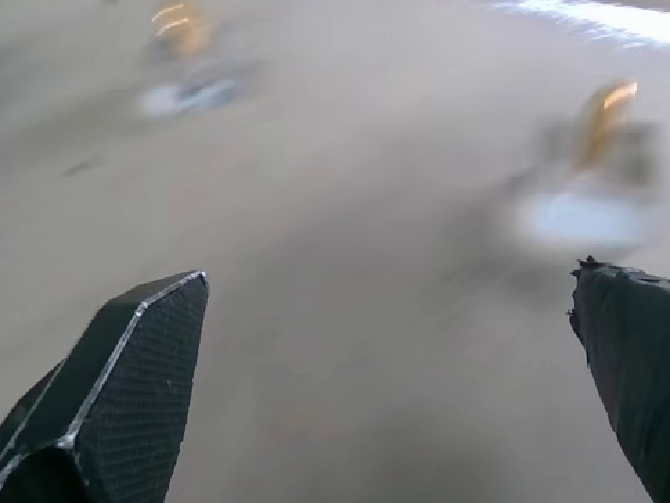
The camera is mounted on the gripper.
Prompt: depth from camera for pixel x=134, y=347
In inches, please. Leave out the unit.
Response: 2.7

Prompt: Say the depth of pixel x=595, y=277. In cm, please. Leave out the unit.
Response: 8.7

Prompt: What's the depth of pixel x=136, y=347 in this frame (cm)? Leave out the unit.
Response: 6.9

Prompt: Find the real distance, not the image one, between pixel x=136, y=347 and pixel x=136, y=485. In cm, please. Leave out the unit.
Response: 1.7

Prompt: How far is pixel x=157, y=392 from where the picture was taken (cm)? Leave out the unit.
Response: 7.4

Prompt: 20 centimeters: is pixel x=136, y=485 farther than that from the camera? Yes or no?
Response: no

